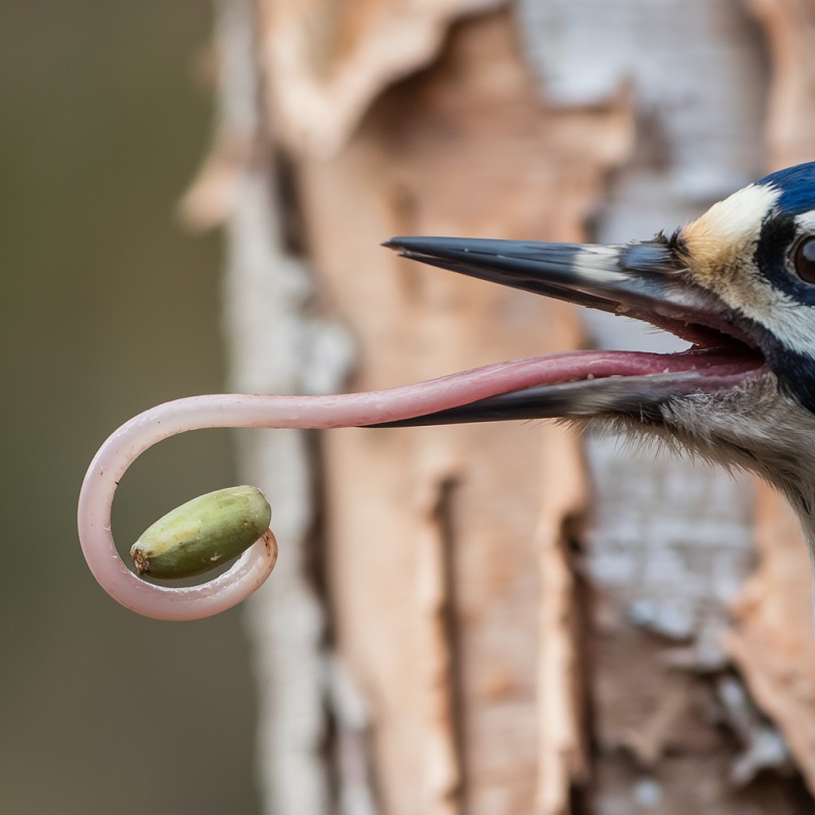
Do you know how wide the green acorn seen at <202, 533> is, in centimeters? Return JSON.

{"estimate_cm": 0.7}

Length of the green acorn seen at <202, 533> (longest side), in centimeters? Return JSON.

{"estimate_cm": 1.4}

